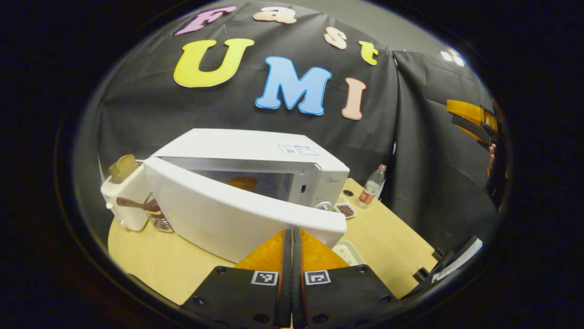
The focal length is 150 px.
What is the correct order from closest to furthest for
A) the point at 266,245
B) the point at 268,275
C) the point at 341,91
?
the point at 268,275
the point at 266,245
the point at 341,91

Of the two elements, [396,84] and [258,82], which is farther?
[396,84]

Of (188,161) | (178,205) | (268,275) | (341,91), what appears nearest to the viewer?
(268,275)

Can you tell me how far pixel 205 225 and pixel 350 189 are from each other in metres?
0.71

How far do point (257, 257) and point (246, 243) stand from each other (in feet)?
0.32

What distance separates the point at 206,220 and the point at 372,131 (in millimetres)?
1045

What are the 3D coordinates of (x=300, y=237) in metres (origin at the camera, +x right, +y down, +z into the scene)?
(0.008, 0.074, 0.120)

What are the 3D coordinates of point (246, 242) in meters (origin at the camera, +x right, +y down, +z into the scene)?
(-0.062, 0.116, 0.168)

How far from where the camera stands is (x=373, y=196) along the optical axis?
1.805 feet

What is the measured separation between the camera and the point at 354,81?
68.4cm

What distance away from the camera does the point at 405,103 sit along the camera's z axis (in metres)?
0.72

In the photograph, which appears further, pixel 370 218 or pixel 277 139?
pixel 370 218

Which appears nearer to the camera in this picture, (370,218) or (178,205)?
(178,205)

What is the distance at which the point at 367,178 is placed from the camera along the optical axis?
103.1 centimetres

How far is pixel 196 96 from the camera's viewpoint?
440 mm

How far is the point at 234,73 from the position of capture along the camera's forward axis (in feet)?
1.51

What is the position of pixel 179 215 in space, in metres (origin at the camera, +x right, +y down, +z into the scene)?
(-0.186, 0.090, 0.177)

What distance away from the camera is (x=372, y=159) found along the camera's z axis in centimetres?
95.9

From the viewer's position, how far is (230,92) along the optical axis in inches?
19.65

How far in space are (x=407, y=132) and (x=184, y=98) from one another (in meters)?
1.28

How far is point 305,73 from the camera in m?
0.58

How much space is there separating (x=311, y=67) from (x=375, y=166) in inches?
35.29

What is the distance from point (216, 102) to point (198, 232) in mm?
554
